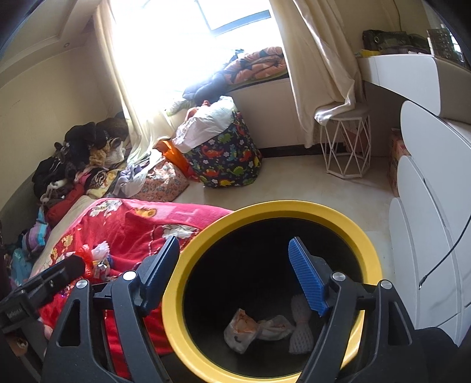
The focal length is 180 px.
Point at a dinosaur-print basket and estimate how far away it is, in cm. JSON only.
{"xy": [228, 160], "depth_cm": 118.0}
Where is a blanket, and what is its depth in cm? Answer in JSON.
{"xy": [136, 228], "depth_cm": 36.9}
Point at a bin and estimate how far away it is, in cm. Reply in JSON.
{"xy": [236, 265], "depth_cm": 29.2}
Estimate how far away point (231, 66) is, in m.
1.164
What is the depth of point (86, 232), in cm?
47.3
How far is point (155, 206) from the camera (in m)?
0.465
